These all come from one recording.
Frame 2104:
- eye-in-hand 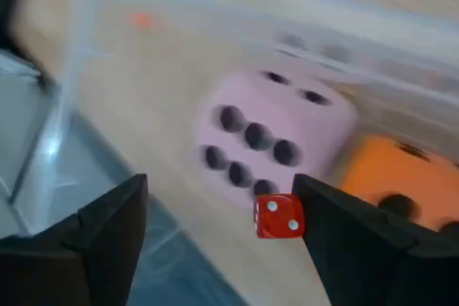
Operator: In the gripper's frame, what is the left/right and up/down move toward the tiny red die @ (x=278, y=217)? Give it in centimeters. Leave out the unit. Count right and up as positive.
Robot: [1.5, -0.2]
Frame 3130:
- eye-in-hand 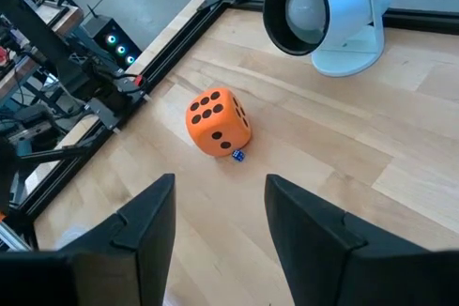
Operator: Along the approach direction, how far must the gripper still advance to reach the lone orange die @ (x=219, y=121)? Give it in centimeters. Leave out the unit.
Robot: 33.1
